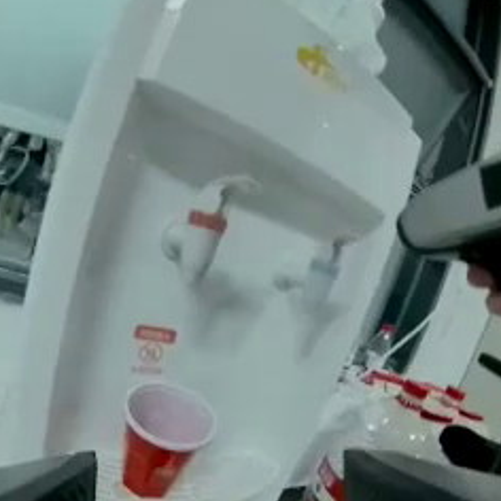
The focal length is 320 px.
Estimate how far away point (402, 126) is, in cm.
26.2
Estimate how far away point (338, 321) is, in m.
0.31
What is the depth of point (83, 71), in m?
0.64
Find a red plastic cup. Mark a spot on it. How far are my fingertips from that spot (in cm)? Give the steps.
Where the fingertips would meet: pixel (250, 443), depth ≈ 11.0 cm
Red plastic cup: pixel (170, 419), depth ≈ 26.6 cm
Ahead = object depth - fingertip depth = 26.6 - 11.0 = 15.6 cm
Right of the fingertips ≈ -5.8 cm
Down from the fingertips ≈ 5.3 cm
Distance = √(ahead² + right² + down²) = √(15.6² + (-5.8)² + 5.3²) = 17.5 cm
